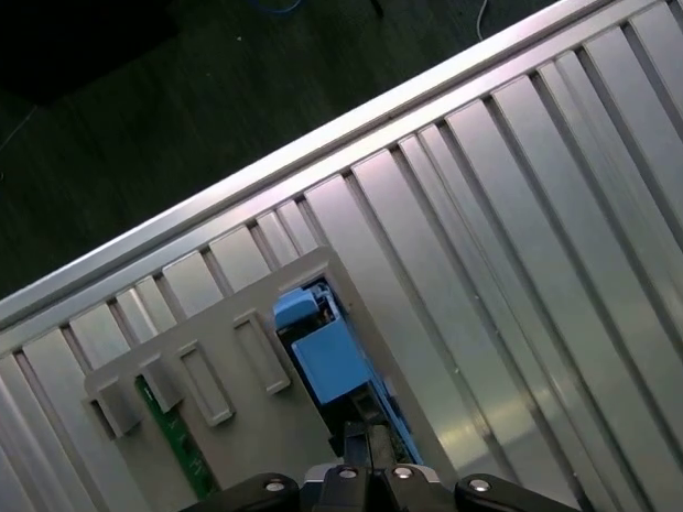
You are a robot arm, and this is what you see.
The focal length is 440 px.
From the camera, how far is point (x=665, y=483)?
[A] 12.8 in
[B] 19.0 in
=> [A] 12.8 in
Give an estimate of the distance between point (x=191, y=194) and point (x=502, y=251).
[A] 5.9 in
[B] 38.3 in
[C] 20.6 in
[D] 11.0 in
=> [B] 38.3 in
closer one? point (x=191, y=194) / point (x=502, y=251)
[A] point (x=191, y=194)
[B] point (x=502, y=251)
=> [B] point (x=502, y=251)
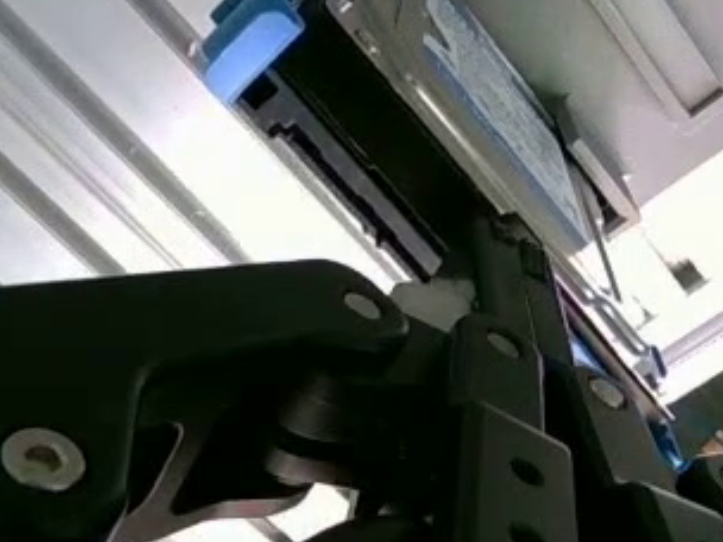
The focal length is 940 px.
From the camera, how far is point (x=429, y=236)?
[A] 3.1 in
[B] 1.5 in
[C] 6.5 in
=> [C] 6.5 in
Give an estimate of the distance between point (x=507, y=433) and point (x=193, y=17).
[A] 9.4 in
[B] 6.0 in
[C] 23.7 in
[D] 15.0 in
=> [A] 9.4 in
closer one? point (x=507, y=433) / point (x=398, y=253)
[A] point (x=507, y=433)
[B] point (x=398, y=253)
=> [A] point (x=507, y=433)
